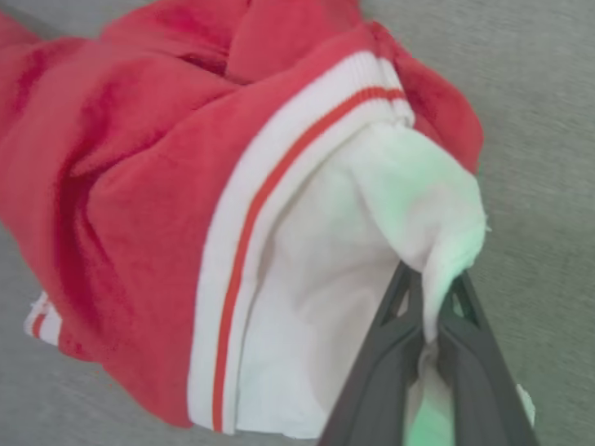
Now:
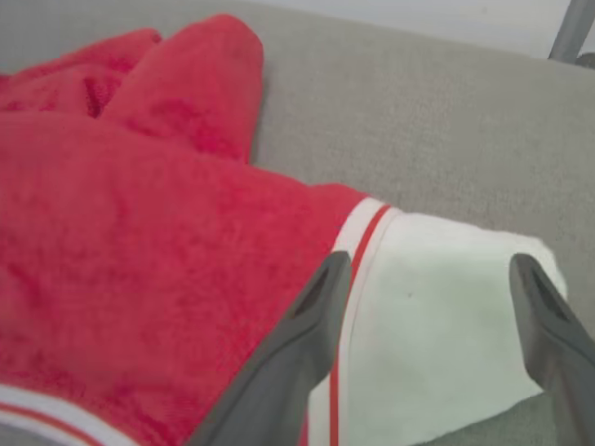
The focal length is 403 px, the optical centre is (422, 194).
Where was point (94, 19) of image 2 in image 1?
out of view
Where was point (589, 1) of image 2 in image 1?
out of view
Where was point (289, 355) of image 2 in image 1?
on the gripper
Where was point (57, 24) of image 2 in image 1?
out of view
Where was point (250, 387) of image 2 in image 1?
on the gripper
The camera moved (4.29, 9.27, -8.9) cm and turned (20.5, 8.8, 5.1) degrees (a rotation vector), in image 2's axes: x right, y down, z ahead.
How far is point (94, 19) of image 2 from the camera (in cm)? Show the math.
Same point in image 1: out of view, so can't triangulate
Depth by eye ≈ 33.4 cm
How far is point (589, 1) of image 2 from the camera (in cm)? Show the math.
Same point in image 1: out of view, so can't triangulate
Depth by eye ≈ 49.7 cm
